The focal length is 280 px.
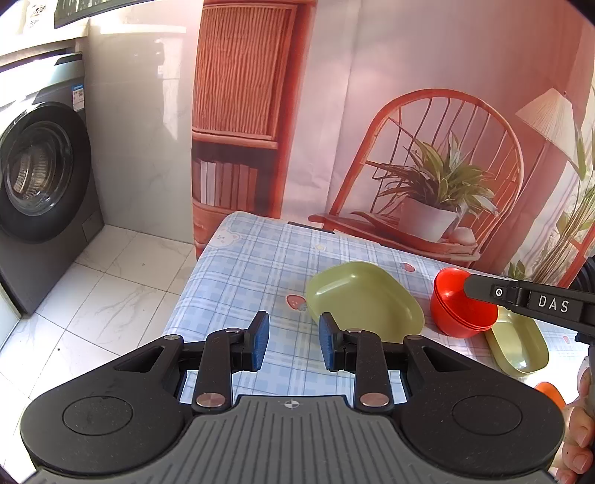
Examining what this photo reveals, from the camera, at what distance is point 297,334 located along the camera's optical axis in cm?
33.2

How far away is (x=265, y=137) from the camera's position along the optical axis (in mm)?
506

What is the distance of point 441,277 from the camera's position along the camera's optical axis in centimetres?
38.1

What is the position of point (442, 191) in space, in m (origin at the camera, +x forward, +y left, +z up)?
(0.527, -0.323, 0.129)

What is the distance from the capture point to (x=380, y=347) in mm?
88

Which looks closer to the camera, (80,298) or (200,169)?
(200,169)

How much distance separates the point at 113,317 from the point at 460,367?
3.429ft

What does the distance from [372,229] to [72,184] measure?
1.088 meters

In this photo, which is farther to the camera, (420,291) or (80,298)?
(80,298)

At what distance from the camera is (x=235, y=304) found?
1.151ft

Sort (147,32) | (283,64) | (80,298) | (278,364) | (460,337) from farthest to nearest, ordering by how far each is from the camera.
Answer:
(80,298) → (147,32) → (283,64) → (460,337) → (278,364)

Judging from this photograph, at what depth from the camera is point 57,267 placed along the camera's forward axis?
2.772 ft

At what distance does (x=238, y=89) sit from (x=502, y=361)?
0.638 m

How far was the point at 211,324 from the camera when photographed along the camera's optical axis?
12.58 inches

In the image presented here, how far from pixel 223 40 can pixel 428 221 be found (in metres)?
0.570

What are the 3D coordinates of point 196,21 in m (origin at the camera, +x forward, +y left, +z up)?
(0.628, 0.307, 0.744)

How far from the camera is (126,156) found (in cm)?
95.7

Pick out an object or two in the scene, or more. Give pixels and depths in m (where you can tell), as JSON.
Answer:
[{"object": "washing machine", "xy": [41, 175]}, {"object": "green plate", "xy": [364, 302], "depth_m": 0.382}, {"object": "plaid-clothed table", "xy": [253, 261], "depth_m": 0.419}, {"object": "printed backdrop", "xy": [409, 112], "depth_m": 0.438}]
